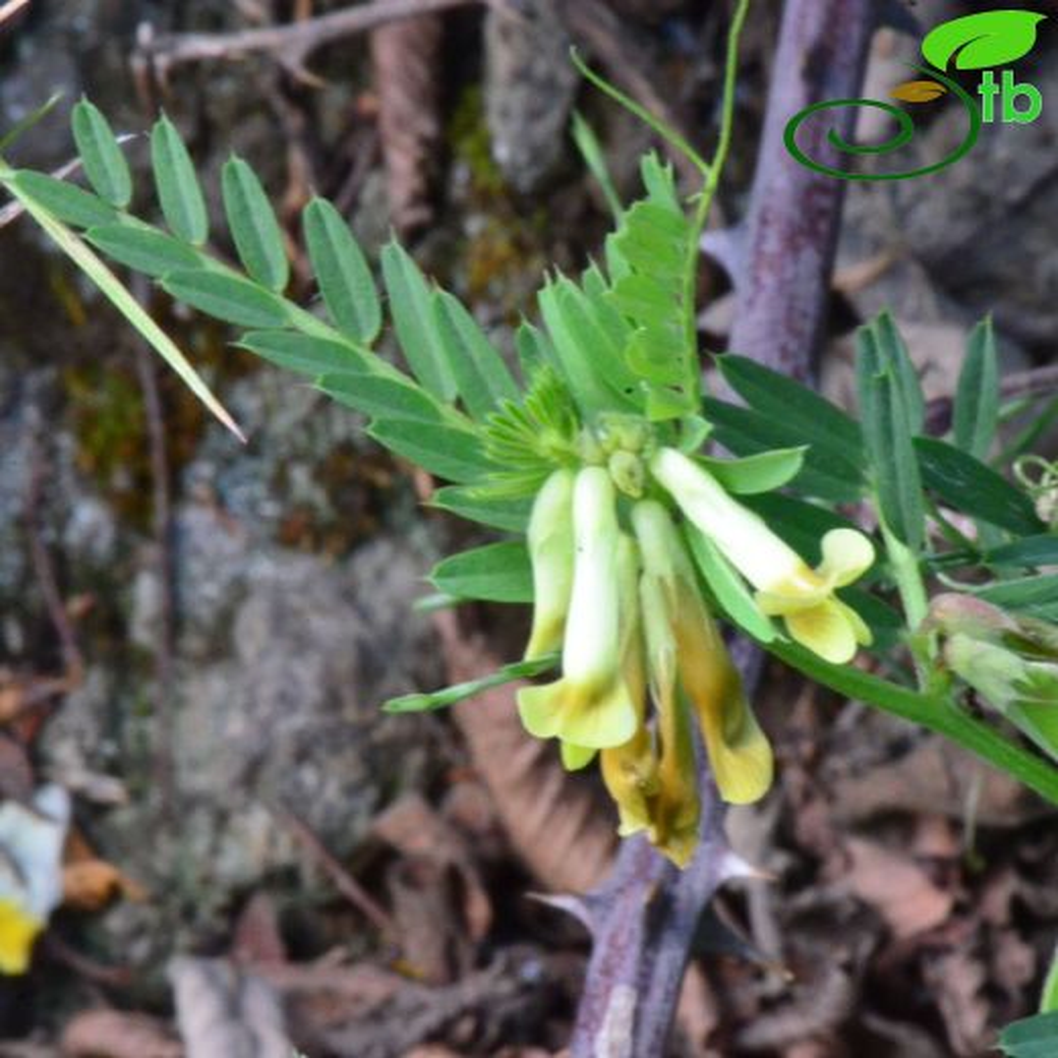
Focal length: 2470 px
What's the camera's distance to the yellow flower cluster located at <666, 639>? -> In camera coordinates, the yellow flower cluster located at <666, 639> has a depth of 18.5 cm.
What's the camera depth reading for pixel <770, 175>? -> From where the picture was taken, pixel <770, 175> is about 27.2 cm away.
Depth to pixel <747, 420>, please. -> The estimated depth of pixel <747, 420> from the camera is 21.7 cm.
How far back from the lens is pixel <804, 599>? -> Along the camera's viewing axis, pixel <804, 599> is 17.7 cm out.
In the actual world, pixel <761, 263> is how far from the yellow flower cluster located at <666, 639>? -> The vector from pixel <761, 263> to the yellow flower cluster located at <666, 639> has a length of 9.3 cm.
